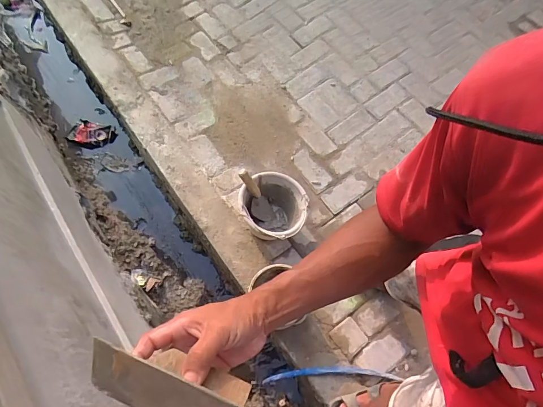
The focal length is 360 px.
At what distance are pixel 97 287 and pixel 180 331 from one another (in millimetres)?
730

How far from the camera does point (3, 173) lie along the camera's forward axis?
870 mm

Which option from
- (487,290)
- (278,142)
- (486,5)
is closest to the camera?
(487,290)

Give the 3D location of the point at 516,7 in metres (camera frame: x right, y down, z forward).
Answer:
(1.079, -0.863, 1.597)

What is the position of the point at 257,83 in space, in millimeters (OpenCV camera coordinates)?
(-61, -508, 1532)

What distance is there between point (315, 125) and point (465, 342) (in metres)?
1.090

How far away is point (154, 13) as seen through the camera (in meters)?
1.678

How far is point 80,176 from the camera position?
1.692m

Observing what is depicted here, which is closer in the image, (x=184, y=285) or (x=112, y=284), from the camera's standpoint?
(x=112, y=284)

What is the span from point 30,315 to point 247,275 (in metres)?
0.719

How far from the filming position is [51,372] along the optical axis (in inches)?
21.94

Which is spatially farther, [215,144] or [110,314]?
[215,144]

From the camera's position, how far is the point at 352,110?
1463mm

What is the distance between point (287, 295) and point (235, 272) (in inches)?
34.81

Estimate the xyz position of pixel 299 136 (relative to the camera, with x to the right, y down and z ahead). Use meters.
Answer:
(0.111, -0.267, 1.443)

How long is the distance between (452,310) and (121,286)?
975mm

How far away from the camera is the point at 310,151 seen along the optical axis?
56.25 inches

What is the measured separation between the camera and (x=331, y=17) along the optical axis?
157.2 cm

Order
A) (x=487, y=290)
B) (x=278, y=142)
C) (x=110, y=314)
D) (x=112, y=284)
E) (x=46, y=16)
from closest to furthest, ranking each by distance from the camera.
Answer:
(x=487, y=290) → (x=110, y=314) → (x=112, y=284) → (x=278, y=142) → (x=46, y=16)

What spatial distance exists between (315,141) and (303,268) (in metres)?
1.081

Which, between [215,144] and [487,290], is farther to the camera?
[215,144]

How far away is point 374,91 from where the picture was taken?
1487mm

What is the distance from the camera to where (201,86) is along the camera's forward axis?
153.8 cm
